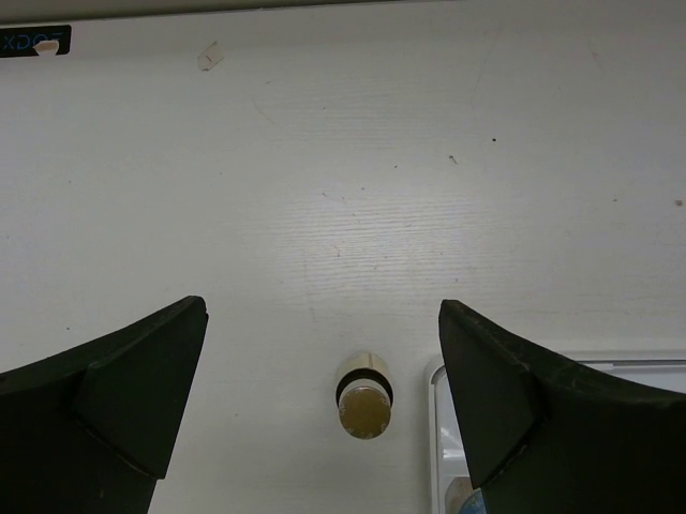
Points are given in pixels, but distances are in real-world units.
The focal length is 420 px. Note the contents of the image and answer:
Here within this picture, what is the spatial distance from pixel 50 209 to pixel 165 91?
0.165 meters

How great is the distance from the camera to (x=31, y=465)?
0.223 ft

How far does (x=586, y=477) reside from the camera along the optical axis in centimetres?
6.3

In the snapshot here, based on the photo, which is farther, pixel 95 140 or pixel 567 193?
pixel 95 140

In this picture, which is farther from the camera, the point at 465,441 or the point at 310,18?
the point at 310,18

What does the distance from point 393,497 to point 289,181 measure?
0.297 m

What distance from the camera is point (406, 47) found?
1.365ft

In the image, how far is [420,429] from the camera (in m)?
0.362

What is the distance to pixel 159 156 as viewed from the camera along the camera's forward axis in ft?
1.365

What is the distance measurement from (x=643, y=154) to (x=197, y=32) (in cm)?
45.3

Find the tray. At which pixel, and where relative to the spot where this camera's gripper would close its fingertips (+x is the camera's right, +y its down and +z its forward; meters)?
(435,450), offset (0.083, 0.129, 0.173)

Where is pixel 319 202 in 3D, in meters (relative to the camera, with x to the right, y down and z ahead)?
(-0.014, -0.055, 0.398)

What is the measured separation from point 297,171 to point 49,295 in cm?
26.7

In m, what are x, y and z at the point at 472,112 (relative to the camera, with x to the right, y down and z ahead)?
(0.132, -0.142, 0.402)

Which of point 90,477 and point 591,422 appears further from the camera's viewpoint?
point 90,477

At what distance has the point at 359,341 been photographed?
37.7 centimetres

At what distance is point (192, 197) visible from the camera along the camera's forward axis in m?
0.408

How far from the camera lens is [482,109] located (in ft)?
1.318
